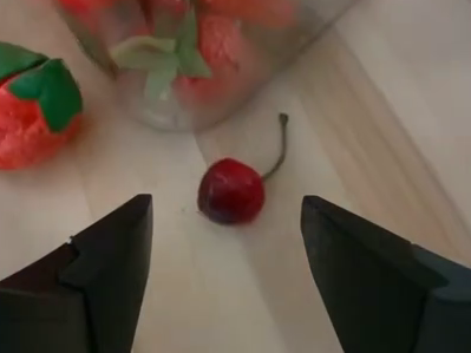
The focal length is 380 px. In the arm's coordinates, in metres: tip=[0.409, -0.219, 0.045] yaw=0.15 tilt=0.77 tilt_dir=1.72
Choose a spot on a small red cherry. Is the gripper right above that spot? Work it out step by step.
Small red cherry: at (230, 190)
Where the gripper would land: (224, 224)
Offset right in the picture: about 0.001 m
Offset up in the picture: about 0.009 m
Picture right, in the arm's axes = (cos(yaw), sin(yaw)) = (cos(0.15), sin(0.15)) = (0.989, 0.149)
Picture up, in the arm's axes = (-sin(yaw), cos(yaw)) = (-0.149, 0.989)
Move = offset right * picture right + offset up * picture up = 0.001 * (0.989, 0.149) + 0.009 * (-0.149, 0.989) = (0.000, 0.009) m
Target = tip + move = (0.409, -0.219) + (0.000, 0.009) = (0.409, -0.210) m
Distance to move = sqrt(0.000^2 + 0.009^2) = 0.009 m
Lined up (within 0.02 m)? 0.009 < 0.02, so yes
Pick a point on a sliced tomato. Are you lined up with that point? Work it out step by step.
Sliced tomato: at (0, 105)
Where the gripper would land: (224, 224)
Offset right in the picture: about -0.067 m
Offset up in the picture: about 0.028 m
Picture right, in the arm's axes = (cos(yaw), sin(yaw)) = (cos(0.15), sin(0.15)) = (0.989, 0.149)
Picture up, in the arm's axes = (-sin(yaw), cos(yaw)) = (-0.149, 0.989)
Move = offset right * picture right + offset up * picture up = -0.067 * (0.989, 0.149) + 0.028 * (-0.149, 0.989) = (-0.070, 0.018) m
Target = tip + move = (0.409, -0.219) + (-0.070, 0.018) = (0.339, -0.201) m
Distance to move = sqrt((-0.070)^2 + 0.018^2) = 0.072 m
Lined up (within 0.02 m)? 0.072 >= 0.02, so no
